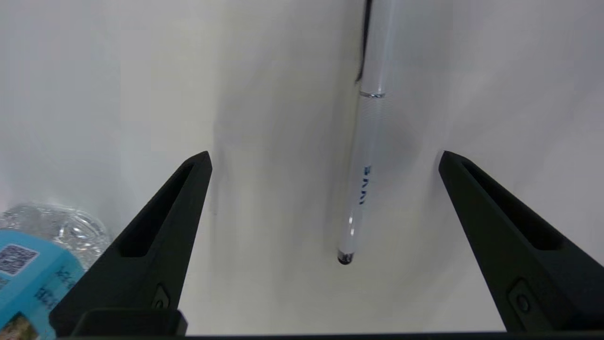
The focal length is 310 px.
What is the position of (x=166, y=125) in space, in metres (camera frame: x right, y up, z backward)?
(-0.062, 0.022, -0.134)

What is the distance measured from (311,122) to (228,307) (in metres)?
0.139

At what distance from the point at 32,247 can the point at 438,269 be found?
0.669 ft

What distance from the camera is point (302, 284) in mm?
180

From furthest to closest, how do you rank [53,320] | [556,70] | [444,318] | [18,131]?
[444,318] > [18,131] > [556,70] > [53,320]

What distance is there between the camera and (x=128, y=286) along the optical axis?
2.55 inches

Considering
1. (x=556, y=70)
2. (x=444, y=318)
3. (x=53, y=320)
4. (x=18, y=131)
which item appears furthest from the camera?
(x=444, y=318)

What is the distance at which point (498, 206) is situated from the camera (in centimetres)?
9.1

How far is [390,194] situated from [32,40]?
0.533 ft

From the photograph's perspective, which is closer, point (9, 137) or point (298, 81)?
point (298, 81)

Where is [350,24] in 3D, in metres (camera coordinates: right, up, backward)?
(0.016, 0.053, -0.108)

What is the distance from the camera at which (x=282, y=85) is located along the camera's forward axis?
0.398 feet

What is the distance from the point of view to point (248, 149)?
0.137 meters

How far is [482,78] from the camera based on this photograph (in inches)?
4.48

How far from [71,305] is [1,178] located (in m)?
0.150

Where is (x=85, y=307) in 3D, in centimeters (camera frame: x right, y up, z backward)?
(-4.5, -2.7, -6.1)

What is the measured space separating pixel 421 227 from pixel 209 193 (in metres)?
0.107

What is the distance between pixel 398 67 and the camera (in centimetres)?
11.4

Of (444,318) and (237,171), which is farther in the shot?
(444,318)

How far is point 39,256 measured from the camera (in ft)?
0.461

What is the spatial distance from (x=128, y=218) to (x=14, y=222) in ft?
0.180

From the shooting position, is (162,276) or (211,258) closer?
(162,276)

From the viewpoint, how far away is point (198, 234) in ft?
0.546
